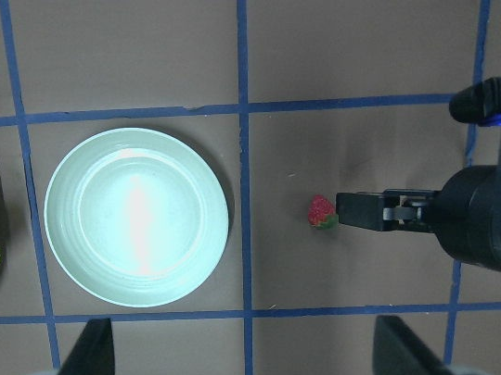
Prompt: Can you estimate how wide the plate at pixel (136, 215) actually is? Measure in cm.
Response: 19.7 cm

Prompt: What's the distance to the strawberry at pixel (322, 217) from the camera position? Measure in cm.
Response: 45.6 cm

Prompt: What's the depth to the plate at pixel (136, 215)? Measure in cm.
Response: 48.0 cm

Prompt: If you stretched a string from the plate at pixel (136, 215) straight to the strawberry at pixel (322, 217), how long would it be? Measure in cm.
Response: 20.0 cm

